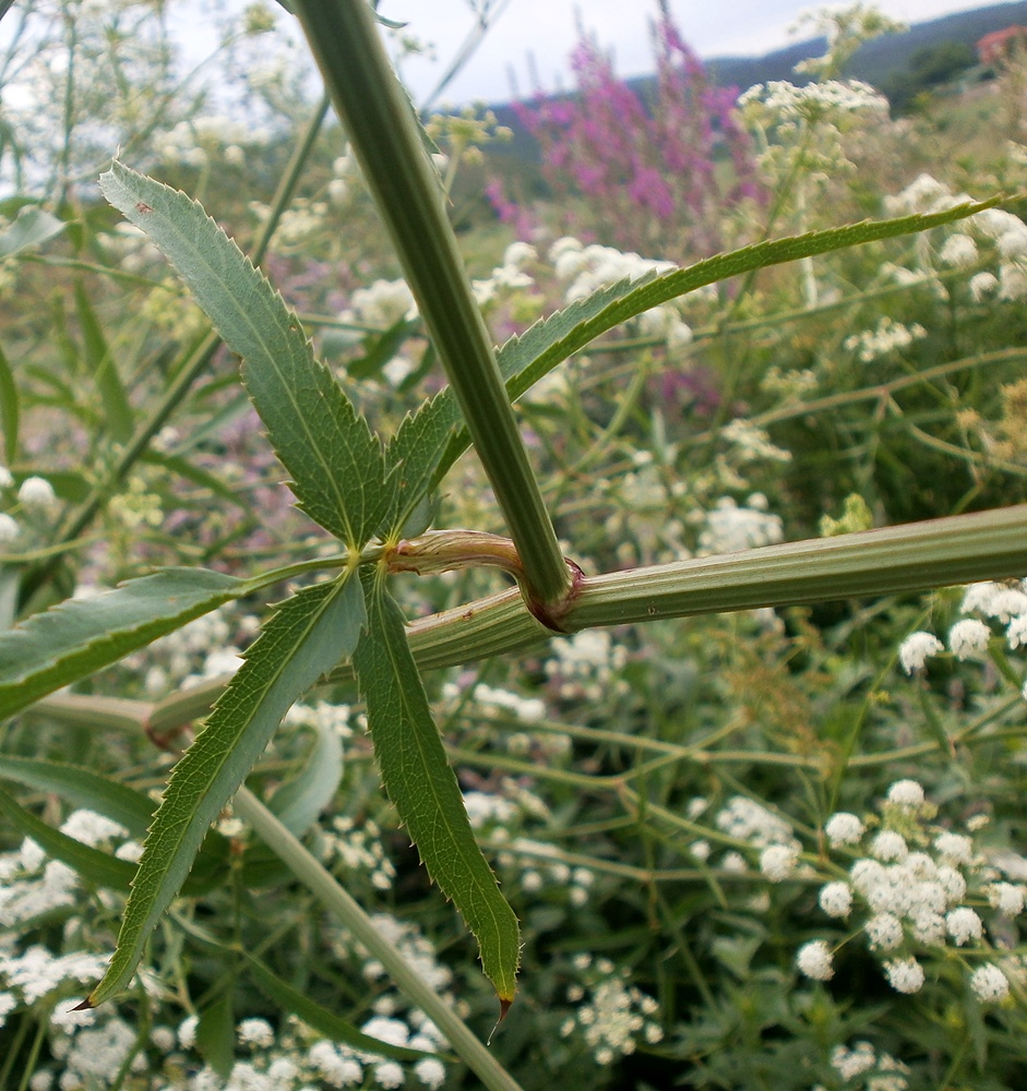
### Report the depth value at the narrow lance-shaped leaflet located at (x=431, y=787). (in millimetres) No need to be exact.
The estimated depth of the narrow lance-shaped leaflet located at (x=431, y=787) from the camera is 255mm.

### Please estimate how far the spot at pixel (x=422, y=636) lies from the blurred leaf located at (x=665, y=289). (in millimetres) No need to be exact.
Measured point to point, the spot at pixel (x=422, y=636) and the blurred leaf located at (x=665, y=289) are 80mm apart.

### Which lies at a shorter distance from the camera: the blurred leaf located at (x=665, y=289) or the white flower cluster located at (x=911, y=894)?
Between the blurred leaf located at (x=665, y=289) and the white flower cluster located at (x=911, y=894), the one that comes first in depth is the blurred leaf.

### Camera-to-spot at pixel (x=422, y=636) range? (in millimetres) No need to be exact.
The distance from the camera to the spot at pixel (x=422, y=636) is 267mm.

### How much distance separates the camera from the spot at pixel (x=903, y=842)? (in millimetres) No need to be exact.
Measured from the camera, the spot at pixel (x=903, y=842) is 402mm away.

